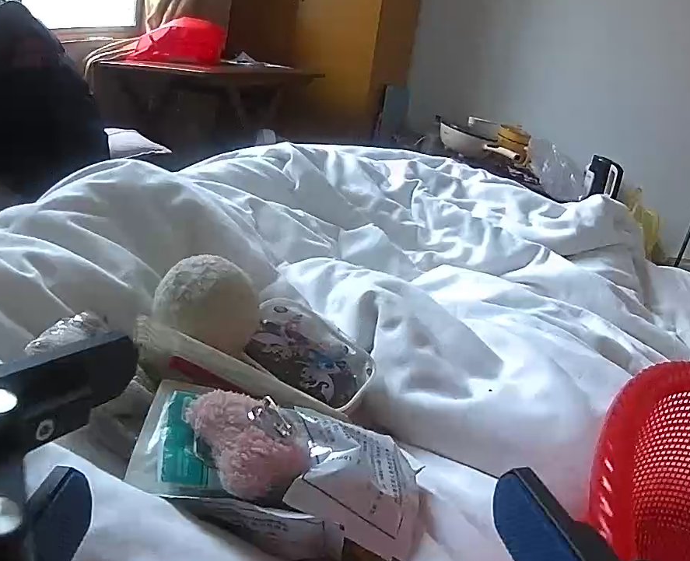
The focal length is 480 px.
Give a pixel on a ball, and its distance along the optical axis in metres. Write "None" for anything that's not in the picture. column 206, row 300, 0.27 m
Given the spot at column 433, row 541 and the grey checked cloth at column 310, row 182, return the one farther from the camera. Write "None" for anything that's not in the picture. None
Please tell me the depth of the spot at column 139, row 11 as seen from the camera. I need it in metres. 1.90
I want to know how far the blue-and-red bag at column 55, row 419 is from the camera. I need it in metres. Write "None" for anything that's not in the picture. None
